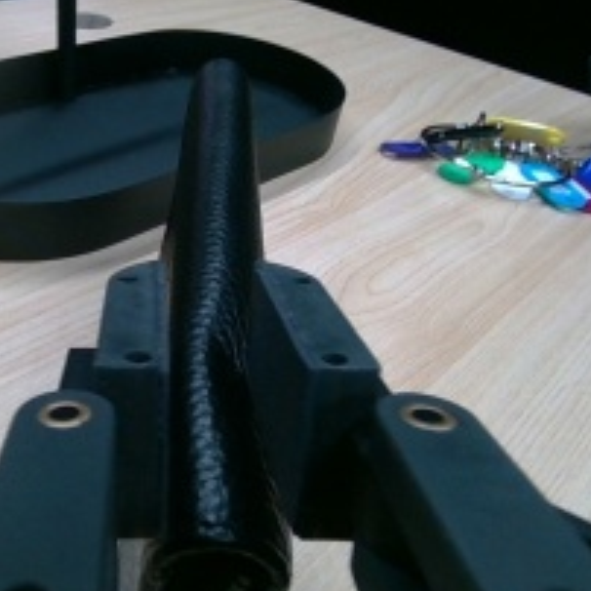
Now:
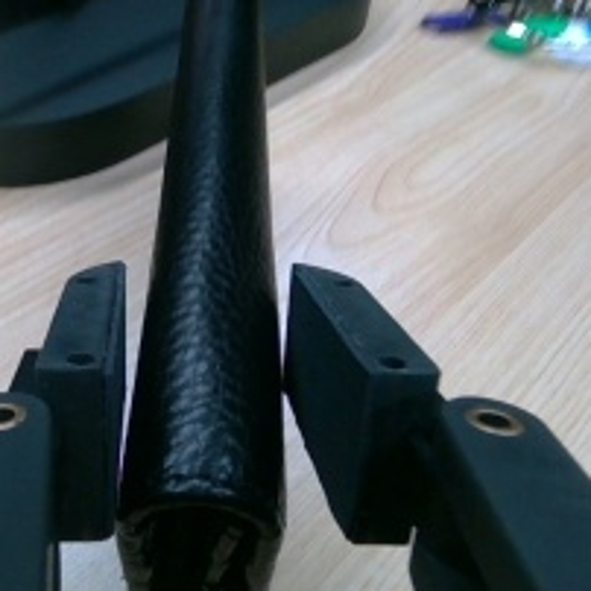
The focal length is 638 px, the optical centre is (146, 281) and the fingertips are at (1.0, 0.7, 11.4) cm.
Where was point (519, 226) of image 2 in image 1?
[465, 337]
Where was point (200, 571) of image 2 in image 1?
out of view
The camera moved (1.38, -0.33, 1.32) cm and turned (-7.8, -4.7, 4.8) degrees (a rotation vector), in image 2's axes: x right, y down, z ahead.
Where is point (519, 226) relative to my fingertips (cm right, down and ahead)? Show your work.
In image 1: (465, 337)
Lens distortion: small
Corrected for the turn = (465, 337) rotated by (7.8, 4.7, -4.8) degrees = (534, 220)
Disparity in x = 534 - 519 = 15 px
Pixels from centre = 534 - 146 = 388 px
Depth = (focal length * move right - pixels from centre * move ahead) / disparity = (638 * 1.38 - 388 * 1.32) / 15 = (880.44 - 512.16) / 15 = 368.28 / 15 = 24.6 cm
Right of the camera = (x - centre x) * depth / focal length = (519 - 146) * 24.6 / 638 = 14.4 cm
Down from the camera = (y - centre y) * depth / focal length = (226 - 281) * 24.6 / 638 = -2.1 cm
From the fingertips = (right, down, depth) - fingertips = (14.4, -2.1, 24.6) - (1.0, 0.7, 11.4) = (13.4, -2.8, 13.2) cm
Between the fingers? no
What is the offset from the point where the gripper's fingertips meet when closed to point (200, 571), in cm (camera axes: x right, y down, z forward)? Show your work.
In image 1: out of view, so can't triangulate
Depth by eye ~ 7.8 cm
Right of the camera = (x - centre x) * depth / focal length = (200 - 146) * 7.8 / 638 = 0.7 cm
Down from the camera = (y - centre y) * depth / focal length = (571 - 281) * 7.8 / 638 = 3.5 cm
From the fingertips = (right, down, depth) - fingertips = (0.7, 3.5, 7.8) - (1.0, 0.7, 11.4) = (-0.3, 2.8, -3.6) cm
Between the fingers? maybe
